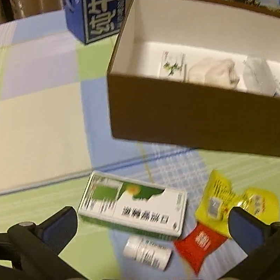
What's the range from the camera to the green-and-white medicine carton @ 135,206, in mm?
About 278 millimeters.
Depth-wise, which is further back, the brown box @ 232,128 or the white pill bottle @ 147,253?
The brown box.
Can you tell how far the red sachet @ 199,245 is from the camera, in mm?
About 261 millimeters.
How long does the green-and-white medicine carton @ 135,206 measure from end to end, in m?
About 0.117 meters.
